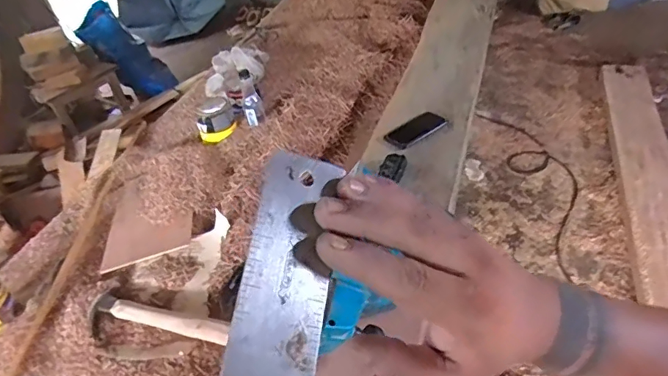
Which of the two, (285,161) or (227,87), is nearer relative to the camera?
(285,161)

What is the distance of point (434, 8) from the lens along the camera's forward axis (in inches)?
72.78

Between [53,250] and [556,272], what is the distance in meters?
1.766

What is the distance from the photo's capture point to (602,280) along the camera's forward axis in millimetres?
1861

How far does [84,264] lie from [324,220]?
1.016 m

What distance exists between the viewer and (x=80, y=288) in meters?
1.018

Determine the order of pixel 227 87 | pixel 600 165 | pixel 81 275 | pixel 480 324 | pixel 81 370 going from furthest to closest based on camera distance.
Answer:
pixel 600 165 → pixel 227 87 → pixel 81 275 → pixel 81 370 → pixel 480 324

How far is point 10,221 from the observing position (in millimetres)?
2284

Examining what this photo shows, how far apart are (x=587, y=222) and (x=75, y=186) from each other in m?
2.347

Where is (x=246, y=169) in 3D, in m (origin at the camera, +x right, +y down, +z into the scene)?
(-0.222, -0.047, 1.217)

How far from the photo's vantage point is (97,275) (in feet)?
3.440

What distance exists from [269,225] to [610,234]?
2231 millimetres

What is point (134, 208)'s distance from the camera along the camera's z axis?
3.855 feet

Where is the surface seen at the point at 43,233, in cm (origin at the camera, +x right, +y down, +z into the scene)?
(-72.6, 11.5, 120.1)

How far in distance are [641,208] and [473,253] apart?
2245 mm

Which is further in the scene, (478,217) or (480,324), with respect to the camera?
(478,217)

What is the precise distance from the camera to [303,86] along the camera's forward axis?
153.0 cm

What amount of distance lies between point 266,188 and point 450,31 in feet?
3.160

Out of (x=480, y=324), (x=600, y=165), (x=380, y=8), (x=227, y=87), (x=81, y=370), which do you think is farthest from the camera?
(x=600, y=165)

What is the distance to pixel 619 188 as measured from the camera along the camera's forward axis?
2354 millimetres

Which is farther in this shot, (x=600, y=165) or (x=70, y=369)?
(x=600, y=165)

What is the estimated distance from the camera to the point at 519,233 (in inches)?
83.60

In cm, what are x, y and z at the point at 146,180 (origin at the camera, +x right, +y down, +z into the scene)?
(-48.8, -2.0, 124.9)
